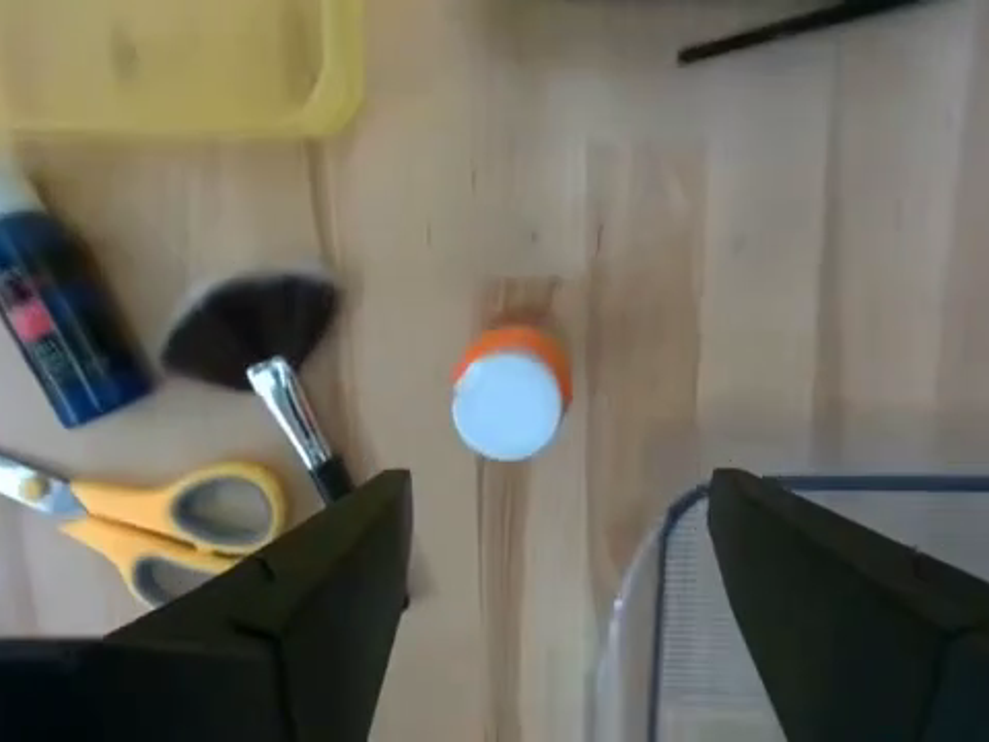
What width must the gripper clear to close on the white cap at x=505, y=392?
Probably around 2.6cm.
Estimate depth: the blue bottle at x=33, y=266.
23.3cm from the camera.
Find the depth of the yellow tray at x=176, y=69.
Around 24.5cm.
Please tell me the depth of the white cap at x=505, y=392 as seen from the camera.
About 16.1cm from the camera.
